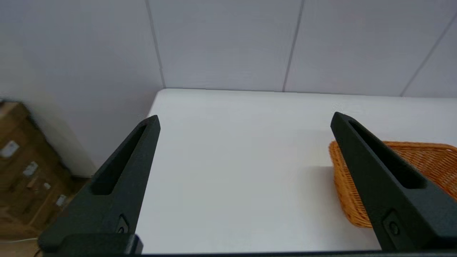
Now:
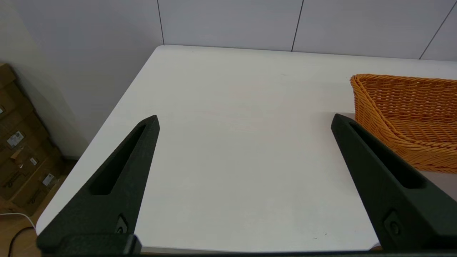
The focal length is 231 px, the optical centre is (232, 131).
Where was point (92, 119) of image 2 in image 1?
[99, 147]
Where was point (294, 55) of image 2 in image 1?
[285, 97]
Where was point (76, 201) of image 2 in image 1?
on the gripper
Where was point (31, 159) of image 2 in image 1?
[45, 184]
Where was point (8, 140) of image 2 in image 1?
[24, 172]
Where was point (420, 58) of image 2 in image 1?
[401, 94]
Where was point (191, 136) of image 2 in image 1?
[192, 199]
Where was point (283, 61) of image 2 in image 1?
[275, 105]
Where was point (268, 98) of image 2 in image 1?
[259, 152]
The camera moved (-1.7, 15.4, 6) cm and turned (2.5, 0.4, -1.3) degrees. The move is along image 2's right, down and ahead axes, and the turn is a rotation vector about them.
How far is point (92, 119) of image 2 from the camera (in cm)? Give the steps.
Match in image 1: (99, 147)
Lens distortion: small
Corrected for the turn = (99, 147) rotated by (-2.5, -0.4, 1.3) degrees = (96, 154)
Shift in y = 154 − 119 = 35 px
Pixels from centre = 154 − 131 = 23 px
Depth = (focal length × move down − pixels from centre × move ahead) ÷ shift = (231 × 15.4 − 23 × 6) ÷ 35 = (3557.4 − 138) ÷ 35 = 3419.4 ÷ 35 = 97.7 cm
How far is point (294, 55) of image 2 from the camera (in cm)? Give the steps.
Match in image 1: (285, 97)
Lens distortion: small
Corrected for the turn = (285, 97) rotated by (-2.5, -0.4, 1.3) degrees = (284, 108)
Shift in y = 108 − 55 = 53 px
Pixels from centre = 108 − 131 = -23 px
Depth = (focal length × move down − pixels from centre × move ahead) ÷ shift = (231 × 15.4 − (-23) × 6) ÷ 53 = (3557.4 − (-138)) ÷ 53 = 3695.4 ÷ 53 = 69.7 cm
